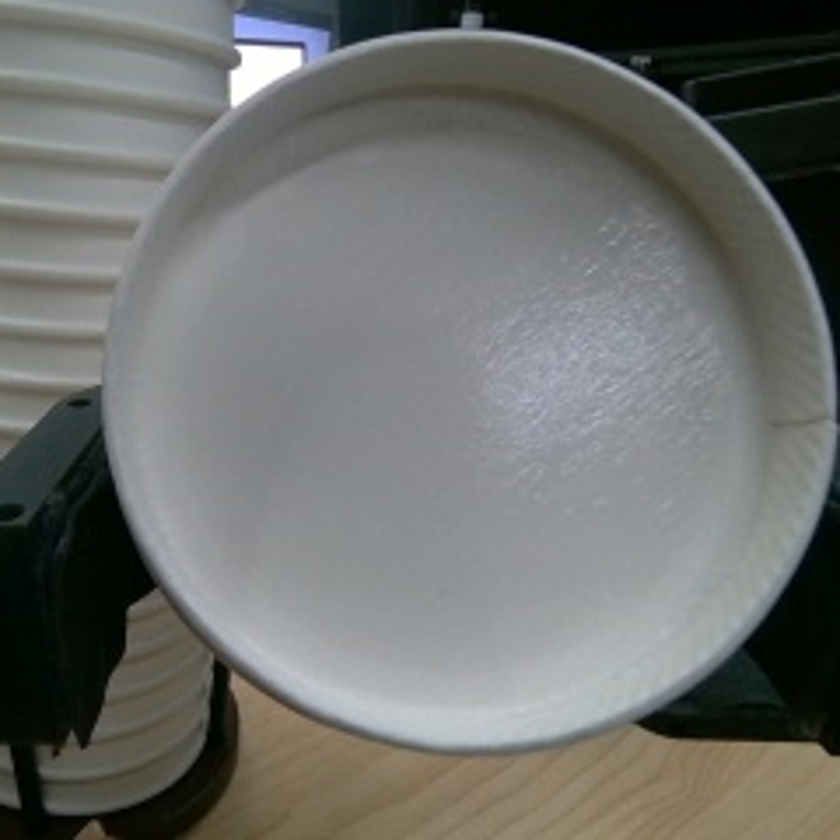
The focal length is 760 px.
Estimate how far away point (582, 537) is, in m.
0.080
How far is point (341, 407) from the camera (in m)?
0.082
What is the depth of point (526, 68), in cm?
7.8
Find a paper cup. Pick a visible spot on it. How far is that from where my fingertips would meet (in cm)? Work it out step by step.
Where the fingertips would meet: pixel (401, 463), depth ≈ 11.2 cm
Paper cup: pixel (463, 386), depth ≈ 8.3 cm
Forward = object depth − fingertip depth = 8.3 − 11.2 = -2.9 cm
Right of the fingertips ≈ 0.4 cm
Down from the fingertips ≈ -1.0 cm
Total distance = √(forward² + right² + down²) = √((-2.9)² + 0.4² + (-1.0)²) = 3.1 cm
